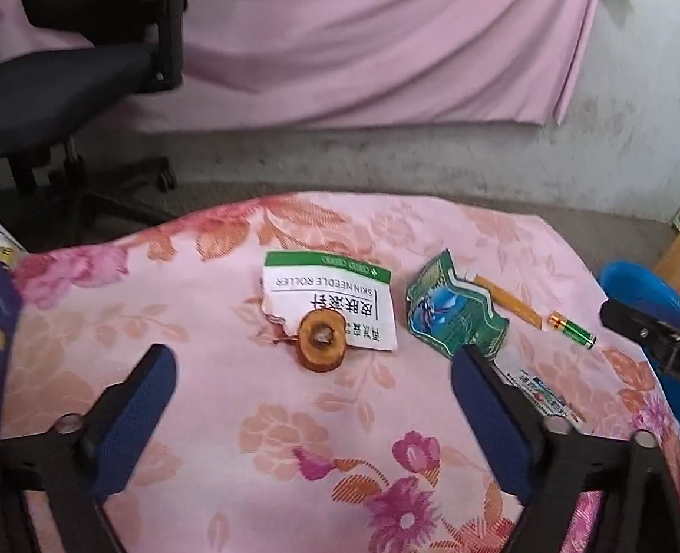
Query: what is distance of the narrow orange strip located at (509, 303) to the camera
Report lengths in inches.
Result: about 9.6 inches
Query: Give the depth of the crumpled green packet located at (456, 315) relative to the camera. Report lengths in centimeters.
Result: about 21.9 centimeters
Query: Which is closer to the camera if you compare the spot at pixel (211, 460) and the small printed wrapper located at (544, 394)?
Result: the spot at pixel (211, 460)
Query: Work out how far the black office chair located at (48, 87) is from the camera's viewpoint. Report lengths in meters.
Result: about 0.312 meters
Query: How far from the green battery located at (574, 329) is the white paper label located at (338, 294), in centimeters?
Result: about 18.4 centimeters
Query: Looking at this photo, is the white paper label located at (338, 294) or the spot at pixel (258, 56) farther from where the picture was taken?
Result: the spot at pixel (258, 56)
